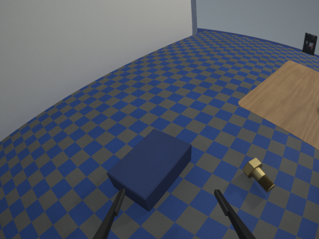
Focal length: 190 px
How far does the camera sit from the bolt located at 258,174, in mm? It's roughly 157 millimetres from the lens.
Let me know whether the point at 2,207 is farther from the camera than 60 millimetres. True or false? True
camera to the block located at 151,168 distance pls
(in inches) 6.5 inches or so.
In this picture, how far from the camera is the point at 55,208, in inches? That's 6.3 inches.
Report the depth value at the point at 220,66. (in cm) Its depth is about 38.8 centimetres.
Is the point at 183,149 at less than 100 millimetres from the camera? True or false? False
